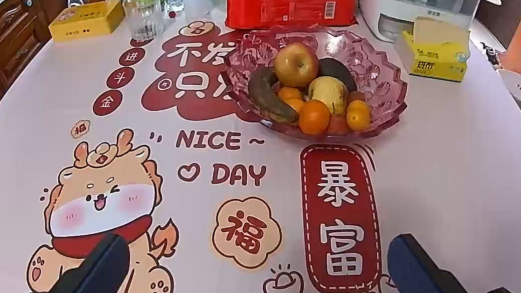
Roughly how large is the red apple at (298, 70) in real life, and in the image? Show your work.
True size ~ 6.4 cm
Edges: (287, 45), (305, 86)
Size in the image = sqrt((305 - 287)**2 + (86 - 45)**2) = 45 px
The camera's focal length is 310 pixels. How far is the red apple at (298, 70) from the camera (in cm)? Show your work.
Depth = focal length * true size / size in the image = 310 * 6.4 / 45 = 44.1 cm
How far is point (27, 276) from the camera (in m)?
0.30
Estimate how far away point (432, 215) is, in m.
0.36
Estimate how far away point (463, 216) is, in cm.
36.0
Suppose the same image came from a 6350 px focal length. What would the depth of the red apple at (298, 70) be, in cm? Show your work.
Depth = focal length * true size / size in the image = 6350 * 6.4 / 45 = 903.1 cm
